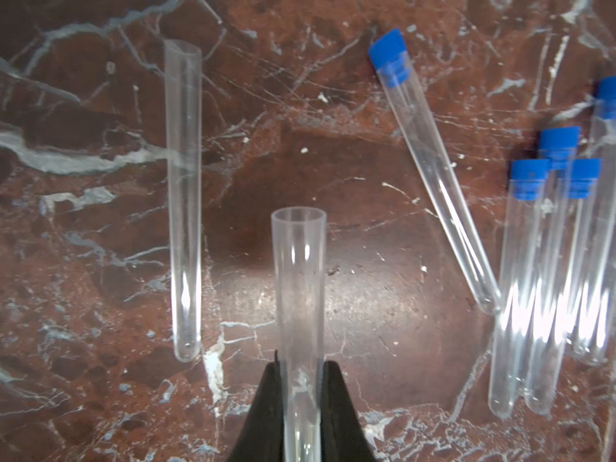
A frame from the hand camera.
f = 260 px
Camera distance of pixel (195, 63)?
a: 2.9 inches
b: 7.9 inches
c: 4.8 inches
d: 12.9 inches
c
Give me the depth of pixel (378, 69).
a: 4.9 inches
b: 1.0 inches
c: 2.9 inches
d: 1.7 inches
a
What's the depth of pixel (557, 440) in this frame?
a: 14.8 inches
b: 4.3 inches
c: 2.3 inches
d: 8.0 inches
d
